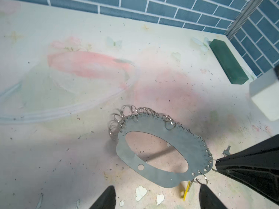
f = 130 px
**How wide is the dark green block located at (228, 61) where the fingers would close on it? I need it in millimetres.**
About 64 millimetres across.

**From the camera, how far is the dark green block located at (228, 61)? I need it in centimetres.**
Depth: 47.0 centimetres.

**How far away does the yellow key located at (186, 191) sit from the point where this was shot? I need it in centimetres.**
Somewhere near 23.0 centimetres.

